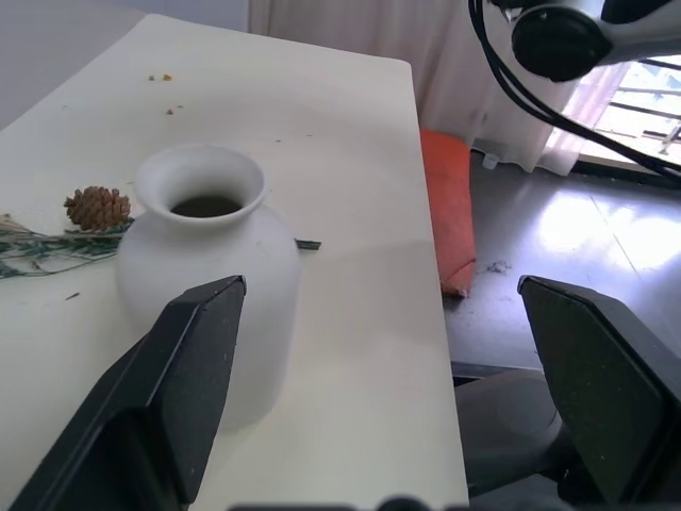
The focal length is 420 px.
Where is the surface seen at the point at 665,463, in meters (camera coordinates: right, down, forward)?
(0.047, 0.030, 0.061)

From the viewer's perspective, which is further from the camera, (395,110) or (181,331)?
(395,110)

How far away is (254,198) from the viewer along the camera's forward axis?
15.6cm

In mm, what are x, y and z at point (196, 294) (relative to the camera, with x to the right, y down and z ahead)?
(-30, 7, 85)

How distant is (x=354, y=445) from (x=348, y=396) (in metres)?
0.028

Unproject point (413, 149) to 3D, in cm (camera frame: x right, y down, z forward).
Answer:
(7.6, -11.9, 45.8)

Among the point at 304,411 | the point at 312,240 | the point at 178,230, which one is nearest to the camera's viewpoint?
the point at 178,230

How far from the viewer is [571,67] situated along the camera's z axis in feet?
0.872

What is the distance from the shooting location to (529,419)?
0.350 m

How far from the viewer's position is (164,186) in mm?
162

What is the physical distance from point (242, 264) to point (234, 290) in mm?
66

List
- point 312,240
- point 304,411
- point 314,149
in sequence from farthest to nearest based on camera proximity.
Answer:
1. point 314,149
2. point 312,240
3. point 304,411

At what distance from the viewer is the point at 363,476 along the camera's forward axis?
0.215 m

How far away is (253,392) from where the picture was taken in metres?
0.208

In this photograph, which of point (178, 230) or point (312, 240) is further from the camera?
point (312, 240)

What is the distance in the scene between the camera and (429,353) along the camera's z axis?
27.5 cm

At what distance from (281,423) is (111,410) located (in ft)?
0.600

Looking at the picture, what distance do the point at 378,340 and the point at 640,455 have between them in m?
0.216

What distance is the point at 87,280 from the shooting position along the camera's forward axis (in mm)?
273

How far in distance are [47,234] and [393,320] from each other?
9.95 inches

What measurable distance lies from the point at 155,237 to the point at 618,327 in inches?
5.47

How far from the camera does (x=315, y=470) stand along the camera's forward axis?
0.701ft
